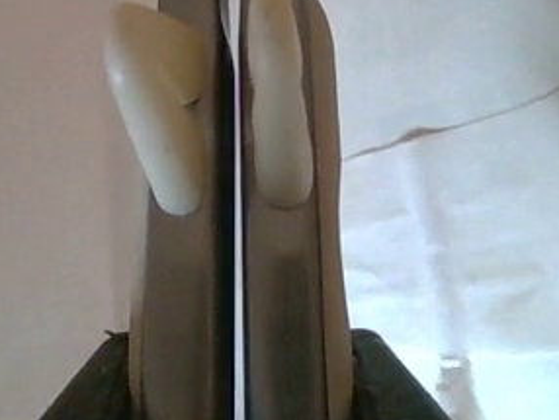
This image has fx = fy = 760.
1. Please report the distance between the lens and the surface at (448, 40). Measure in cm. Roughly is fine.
19
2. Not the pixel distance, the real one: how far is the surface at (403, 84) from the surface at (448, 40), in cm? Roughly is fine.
2
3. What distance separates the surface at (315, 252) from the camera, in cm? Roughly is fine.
9
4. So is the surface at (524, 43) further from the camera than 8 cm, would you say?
yes
